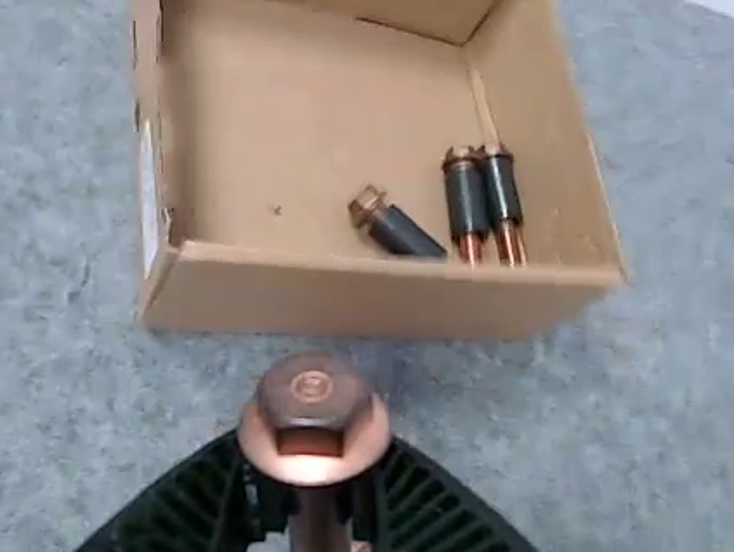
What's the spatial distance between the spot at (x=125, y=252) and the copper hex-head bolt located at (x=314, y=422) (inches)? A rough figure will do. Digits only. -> 9
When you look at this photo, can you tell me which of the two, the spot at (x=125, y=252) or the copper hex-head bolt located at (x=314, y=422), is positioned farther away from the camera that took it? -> spot at (x=125, y=252)
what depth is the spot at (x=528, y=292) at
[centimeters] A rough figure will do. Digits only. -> 31
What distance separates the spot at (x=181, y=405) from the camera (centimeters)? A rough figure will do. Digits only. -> 30
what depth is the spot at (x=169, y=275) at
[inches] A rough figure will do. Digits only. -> 10
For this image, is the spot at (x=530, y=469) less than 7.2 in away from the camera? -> Nope
